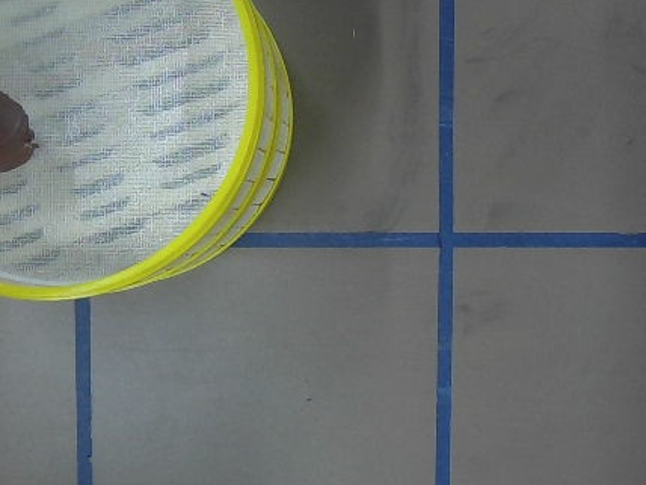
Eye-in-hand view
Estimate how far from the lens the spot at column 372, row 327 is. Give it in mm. In camera coordinates, the spot at column 372, row 327 has a depth of 472 millimeters.
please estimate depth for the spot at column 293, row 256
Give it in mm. The spot at column 293, row 256 is at a depth of 473 millimeters.
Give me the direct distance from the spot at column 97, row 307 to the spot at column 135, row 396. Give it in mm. Measured point to point, the spot at column 97, row 307 and the spot at column 135, row 396 are 65 millimeters apart.
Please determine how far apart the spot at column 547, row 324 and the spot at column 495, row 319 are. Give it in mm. The actual distance between the spot at column 547, row 324 and the spot at column 495, row 319 is close to 35 millimeters.
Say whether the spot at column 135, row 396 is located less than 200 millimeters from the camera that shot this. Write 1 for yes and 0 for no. 0
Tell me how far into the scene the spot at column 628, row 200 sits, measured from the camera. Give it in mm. From where the picture was taken, the spot at column 628, row 200 is about 453 millimeters away.
